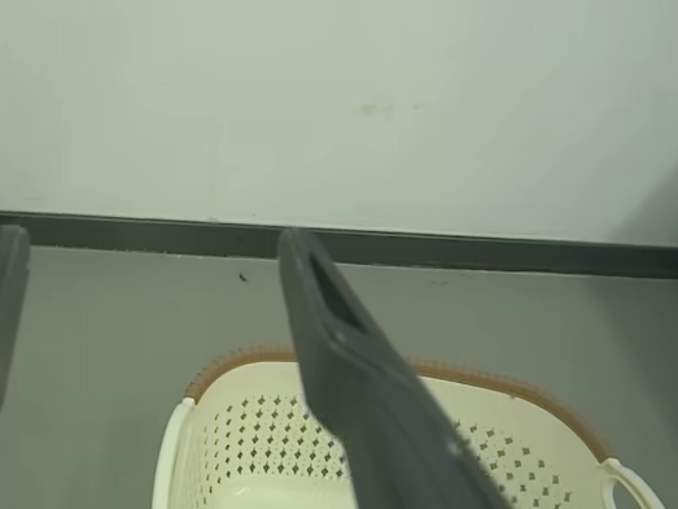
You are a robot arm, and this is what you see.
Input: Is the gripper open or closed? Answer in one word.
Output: Open
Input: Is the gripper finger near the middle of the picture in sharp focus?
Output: No, the gripper finger looks soft and slightly blurred.
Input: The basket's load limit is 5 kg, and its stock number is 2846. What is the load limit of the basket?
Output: 5 kg
Input: Straight-line distance, the basket at (223,456) to the spot at (141,403) (millimetres)?
Output: 120 millimetres
Input: Which is the closer of the two, the spot at (555,270) or the basket at (223,456)?
Output: the basket at (223,456)
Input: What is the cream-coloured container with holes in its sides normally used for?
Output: It is normally used for holding or carrying things such as laundry.
